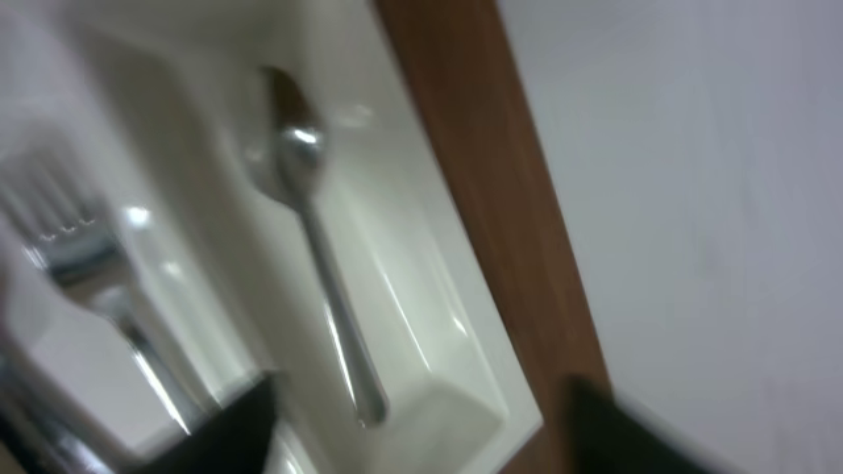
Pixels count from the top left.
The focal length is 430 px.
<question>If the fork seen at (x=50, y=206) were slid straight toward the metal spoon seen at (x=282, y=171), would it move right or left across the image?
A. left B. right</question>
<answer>B</answer>
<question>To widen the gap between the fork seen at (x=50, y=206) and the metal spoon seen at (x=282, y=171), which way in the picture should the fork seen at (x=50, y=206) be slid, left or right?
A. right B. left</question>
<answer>B</answer>
